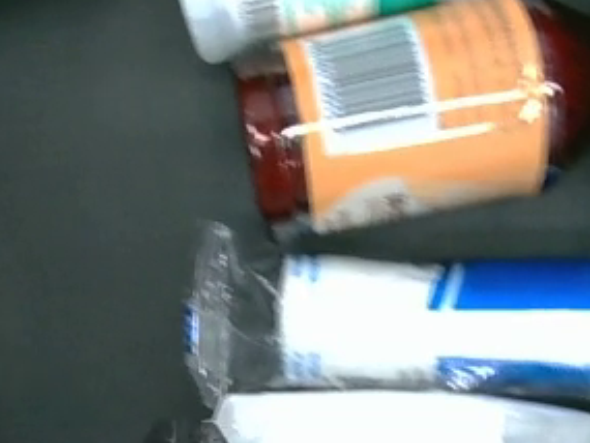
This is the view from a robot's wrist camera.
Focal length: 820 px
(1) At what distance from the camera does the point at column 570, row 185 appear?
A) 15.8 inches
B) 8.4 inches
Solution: B) 8.4 inches
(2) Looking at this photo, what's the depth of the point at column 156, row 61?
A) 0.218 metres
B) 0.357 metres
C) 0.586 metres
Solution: A) 0.218 metres
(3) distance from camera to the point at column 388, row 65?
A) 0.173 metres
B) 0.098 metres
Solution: A) 0.173 metres
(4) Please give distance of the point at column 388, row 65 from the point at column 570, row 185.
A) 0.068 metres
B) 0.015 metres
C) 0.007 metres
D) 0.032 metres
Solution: A) 0.068 metres
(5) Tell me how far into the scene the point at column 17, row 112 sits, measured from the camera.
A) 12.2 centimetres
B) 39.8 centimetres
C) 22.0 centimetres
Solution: C) 22.0 centimetres
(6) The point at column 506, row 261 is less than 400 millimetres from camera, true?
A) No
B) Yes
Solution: B) Yes
